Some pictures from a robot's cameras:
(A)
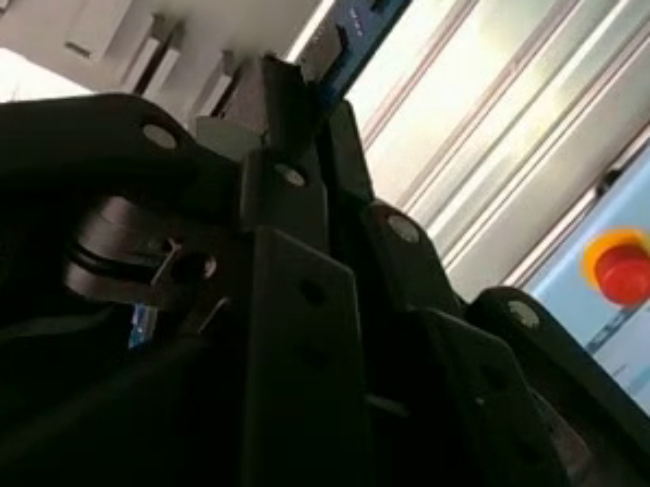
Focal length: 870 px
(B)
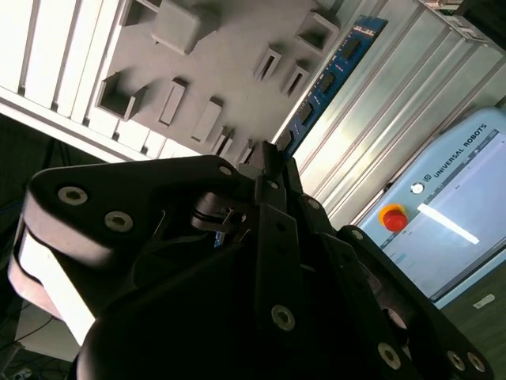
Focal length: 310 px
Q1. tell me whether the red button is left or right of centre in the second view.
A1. right

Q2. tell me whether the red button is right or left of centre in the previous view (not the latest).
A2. right

